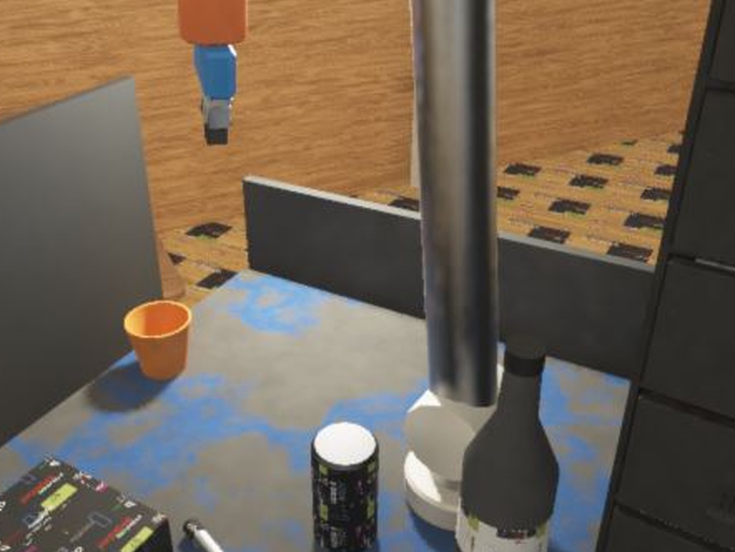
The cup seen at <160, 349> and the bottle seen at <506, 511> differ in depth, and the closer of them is the bottle.
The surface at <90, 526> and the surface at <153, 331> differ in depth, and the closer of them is the surface at <90, 526>.
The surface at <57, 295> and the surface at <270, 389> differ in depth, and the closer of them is the surface at <270, 389>.
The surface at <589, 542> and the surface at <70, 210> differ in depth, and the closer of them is the surface at <589, 542>.
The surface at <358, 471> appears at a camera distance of 74.1 centimetres.
